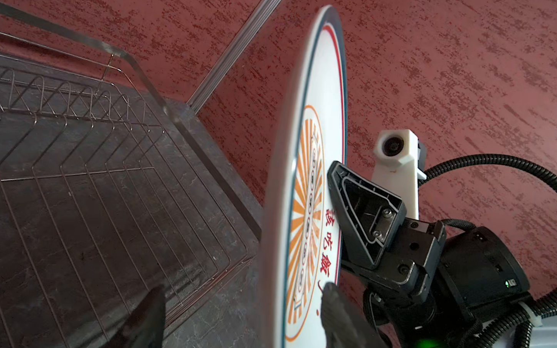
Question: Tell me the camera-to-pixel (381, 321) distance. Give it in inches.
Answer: 11.4

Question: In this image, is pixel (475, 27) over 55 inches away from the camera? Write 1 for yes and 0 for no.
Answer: 0

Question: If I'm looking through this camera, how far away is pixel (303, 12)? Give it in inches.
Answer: 28.3

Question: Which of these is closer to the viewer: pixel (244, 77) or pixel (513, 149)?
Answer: pixel (513, 149)

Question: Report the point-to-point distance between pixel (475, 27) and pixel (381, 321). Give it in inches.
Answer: 24.5

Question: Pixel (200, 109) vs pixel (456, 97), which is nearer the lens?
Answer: pixel (456, 97)

